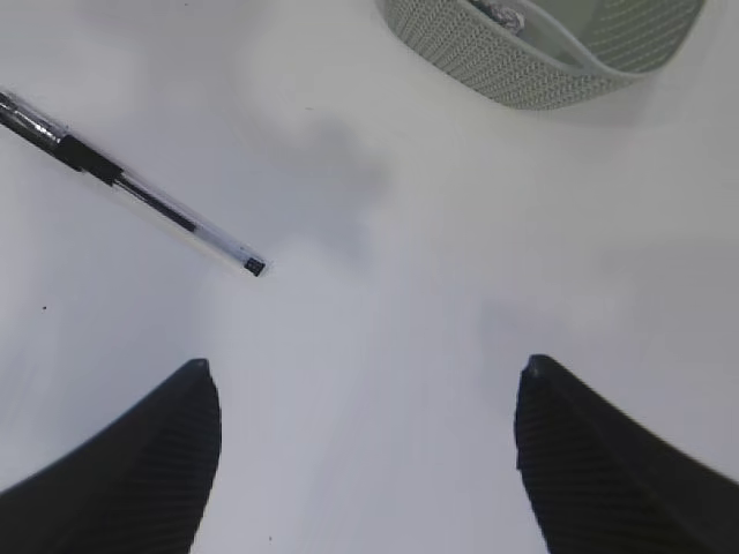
| gripper lateral delta to the pen holder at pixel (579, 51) | 3.8in to the right |
| fingertip plane to the pen holder | 6.3in |
| EE vertical move in image to aim at the pen holder | Up |
